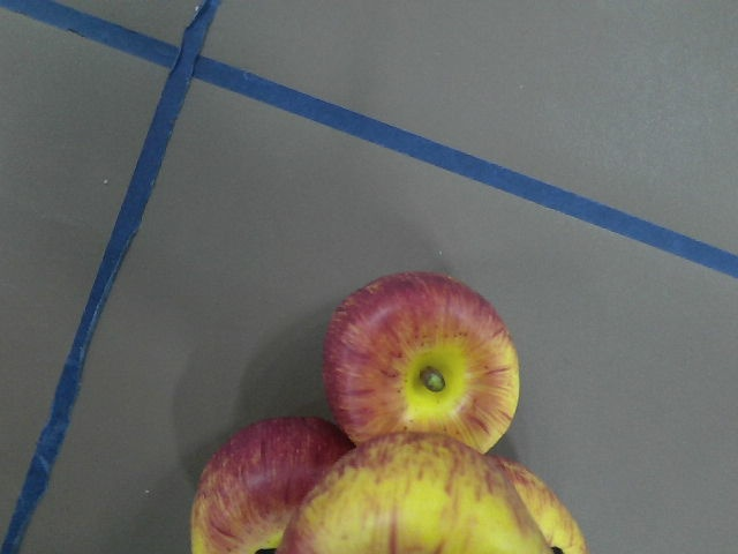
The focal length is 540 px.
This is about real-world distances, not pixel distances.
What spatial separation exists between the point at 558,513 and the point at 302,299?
127 mm

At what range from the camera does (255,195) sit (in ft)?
0.75

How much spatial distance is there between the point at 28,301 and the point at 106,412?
5.8 cm

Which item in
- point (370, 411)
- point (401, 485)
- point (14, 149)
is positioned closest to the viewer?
point (401, 485)

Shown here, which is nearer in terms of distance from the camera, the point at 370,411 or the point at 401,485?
the point at 401,485

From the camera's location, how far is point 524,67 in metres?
0.23

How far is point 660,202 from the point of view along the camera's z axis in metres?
0.24

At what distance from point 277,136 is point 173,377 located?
4.42 inches

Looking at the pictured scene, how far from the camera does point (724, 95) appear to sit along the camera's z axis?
0.24 m

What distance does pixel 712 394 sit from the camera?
0.796ft

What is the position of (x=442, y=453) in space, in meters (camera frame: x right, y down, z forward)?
(0.018, 0.042, 0.131)

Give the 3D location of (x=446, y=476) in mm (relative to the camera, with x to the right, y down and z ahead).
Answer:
(18, 46, 125)

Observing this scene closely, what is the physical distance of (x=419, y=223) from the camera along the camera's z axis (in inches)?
9.16

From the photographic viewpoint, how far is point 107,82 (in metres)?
0.23

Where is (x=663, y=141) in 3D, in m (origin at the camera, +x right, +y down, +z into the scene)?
(0.132, -0.062, 0.239)

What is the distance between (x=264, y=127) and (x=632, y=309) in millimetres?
181

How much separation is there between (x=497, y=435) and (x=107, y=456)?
0.536ft

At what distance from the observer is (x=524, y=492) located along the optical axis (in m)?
0.19

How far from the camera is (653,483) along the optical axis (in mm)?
241

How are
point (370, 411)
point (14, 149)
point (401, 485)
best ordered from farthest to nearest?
point (14, 149) > point (370, 411) > point (401, 485)

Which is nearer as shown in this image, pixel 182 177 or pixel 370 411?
pixel 370 411

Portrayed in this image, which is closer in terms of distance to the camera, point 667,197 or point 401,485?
point 401,485

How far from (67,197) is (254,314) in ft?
0.31
